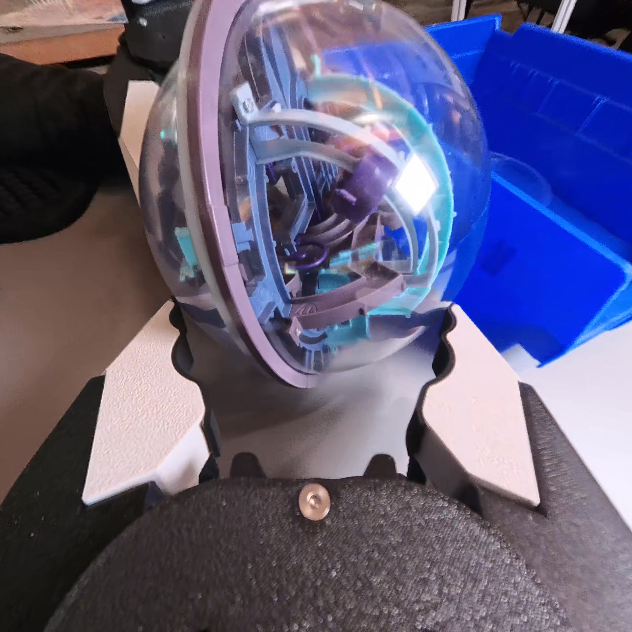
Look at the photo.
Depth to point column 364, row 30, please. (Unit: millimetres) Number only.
79
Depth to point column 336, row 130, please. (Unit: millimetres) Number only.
75
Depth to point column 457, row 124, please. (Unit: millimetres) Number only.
86
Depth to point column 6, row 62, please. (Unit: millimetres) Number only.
238
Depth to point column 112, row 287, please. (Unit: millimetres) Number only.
228
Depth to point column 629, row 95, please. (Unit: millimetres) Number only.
213
